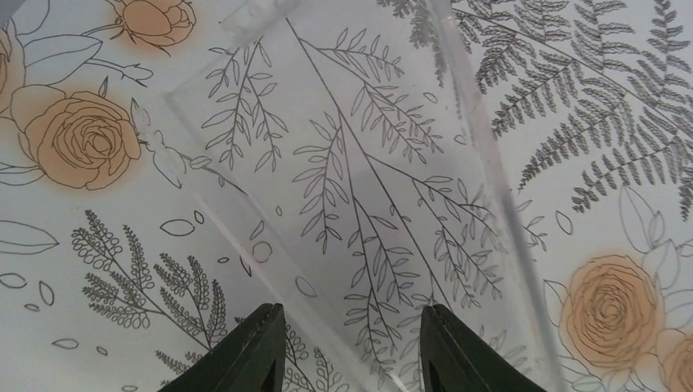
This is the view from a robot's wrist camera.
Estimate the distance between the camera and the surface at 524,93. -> 119 mm
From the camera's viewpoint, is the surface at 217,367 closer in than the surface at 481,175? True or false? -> true
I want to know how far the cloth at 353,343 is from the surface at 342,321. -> 7 mm
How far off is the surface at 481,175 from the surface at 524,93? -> 33 mm
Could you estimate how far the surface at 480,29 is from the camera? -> 118 mm
